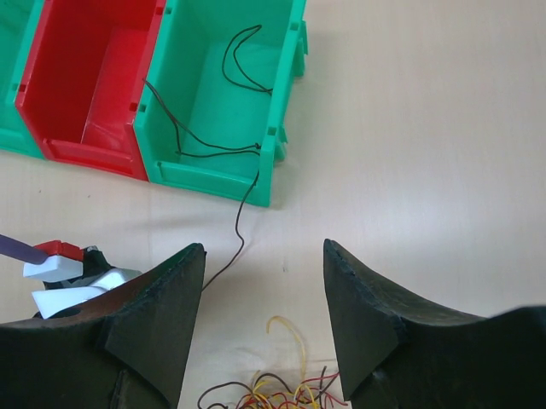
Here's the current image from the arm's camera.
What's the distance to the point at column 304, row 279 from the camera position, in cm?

about 32.4 cm

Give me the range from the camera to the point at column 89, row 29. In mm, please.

about 345 mm

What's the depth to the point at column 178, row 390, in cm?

about 11.0 cm

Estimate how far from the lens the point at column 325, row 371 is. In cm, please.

about 31.2 cm

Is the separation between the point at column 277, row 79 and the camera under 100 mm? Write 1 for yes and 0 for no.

0

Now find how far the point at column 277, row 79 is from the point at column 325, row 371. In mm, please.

about 262 mm

